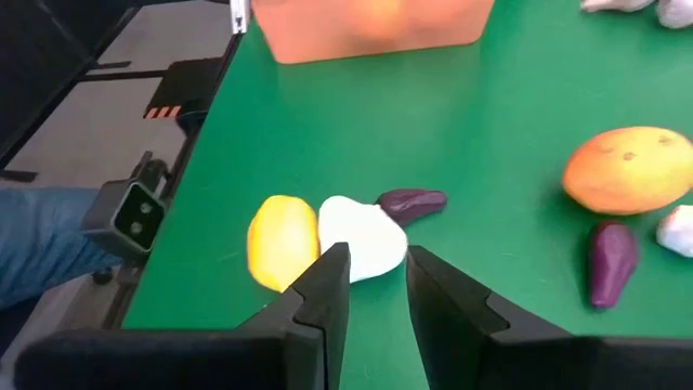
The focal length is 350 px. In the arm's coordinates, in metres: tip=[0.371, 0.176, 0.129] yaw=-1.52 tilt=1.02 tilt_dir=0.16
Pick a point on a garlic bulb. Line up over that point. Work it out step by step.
Garlic bulb: pixel (363, 235)
Where the gripper would land: (403, 356)
Error right in the picture ≈ -0.016 m
Error up in the picture ≈ 0.059 m
Picture right, in the arm's axes = (cos(yaw), sin(yaw)) = (cos(-1.52), sin(-1.52)) = (0.051, -0.999)
Picture up, in the arm's axes = (-sin(yaw), cos(yaw)) = (0.999, 0.051)
Move = error right * picture right + error up * picture up = -0.016 * (0.051, -0.999) + 0.059 * (0.999, 0.051) = (0.058, 0.019) m
New position = tip + move = (0.371, 0.176) + (0.058, 0.019) = (0.429, 0.195) m
Length of the move = sqrt(0.058^2 + 0.019^2) = 0.061 m
Lined up to begin with (within 0.02 m)? 0.061 >= 0.02, so no
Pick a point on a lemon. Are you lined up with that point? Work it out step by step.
Lemon: pixel (280, 241)
Where the gripper would land: (403, 356)
Error right in the picture ≈ -0.066 m
Error up in the picture ≈ 0.057 m
Picture right, in the arm's axes = (cos(yaw), sin(yaw)) = (cos(-1.52), sin(-1.52)) = (0.051, -0.999)
Picture up, in the arm's axes = (-sin(yaw), cos(yaw)) = (0.999, 0.051)
Move = error right * picture right + error up * picture up = -0.066 * (0.051, -0.999) + 0.057 * (0.999, 0.051) = (0.054, 0.069) m
New position = tip + move = (0.371, 0.176) + (0.054, 0.069) = (0.425, 0.245) m
Length of the move = sqrt(0.054^2 + 0.069^2) = 0.088 m
Lined up (within 0.02 m)? 0.088 >= 0.02, so no
